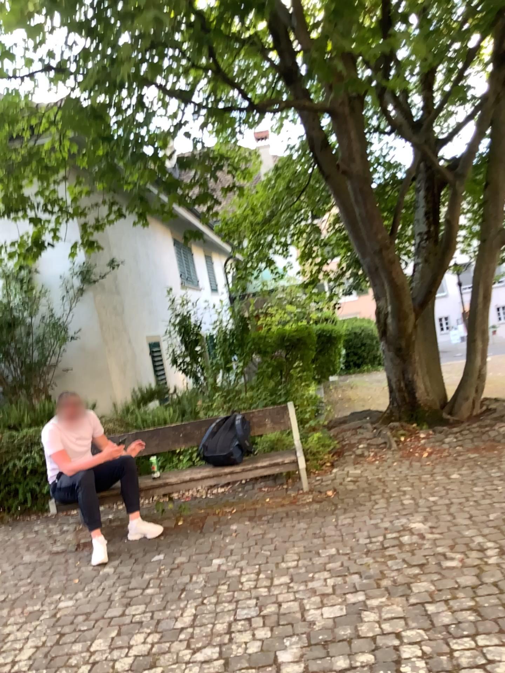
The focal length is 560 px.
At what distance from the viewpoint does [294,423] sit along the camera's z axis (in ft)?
15.4

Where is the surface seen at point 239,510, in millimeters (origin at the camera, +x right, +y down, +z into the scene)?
(-100, 1518, 4695)

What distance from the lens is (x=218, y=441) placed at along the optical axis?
4609mm

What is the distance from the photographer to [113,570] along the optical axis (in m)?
3.72

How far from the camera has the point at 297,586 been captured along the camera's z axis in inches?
119

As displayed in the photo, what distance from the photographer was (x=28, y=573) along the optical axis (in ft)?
13.0

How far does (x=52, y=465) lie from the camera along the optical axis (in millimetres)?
4125

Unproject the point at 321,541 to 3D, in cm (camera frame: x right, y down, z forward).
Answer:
(45, 139, 365)

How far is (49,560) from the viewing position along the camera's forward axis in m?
4.18

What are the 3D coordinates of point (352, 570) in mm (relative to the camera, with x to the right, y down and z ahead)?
(564, 1346, 3119)

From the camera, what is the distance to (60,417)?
13.6ft

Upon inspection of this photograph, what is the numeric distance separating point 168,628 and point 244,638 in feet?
1.47

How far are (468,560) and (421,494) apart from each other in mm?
1239

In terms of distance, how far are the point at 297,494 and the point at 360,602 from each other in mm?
2102

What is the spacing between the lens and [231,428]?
15.4 ft
